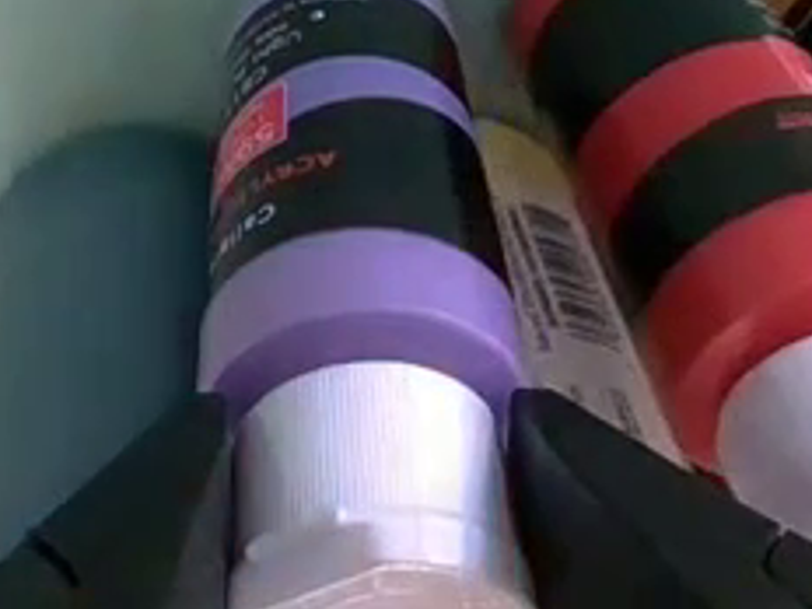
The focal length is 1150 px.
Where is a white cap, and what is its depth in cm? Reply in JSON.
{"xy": [379, 593], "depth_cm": 9.1}
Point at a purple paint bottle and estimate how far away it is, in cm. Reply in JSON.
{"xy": [355, 348], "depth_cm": 10.5}
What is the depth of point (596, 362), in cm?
13.4
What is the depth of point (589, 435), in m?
0.094
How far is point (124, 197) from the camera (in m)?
0.169
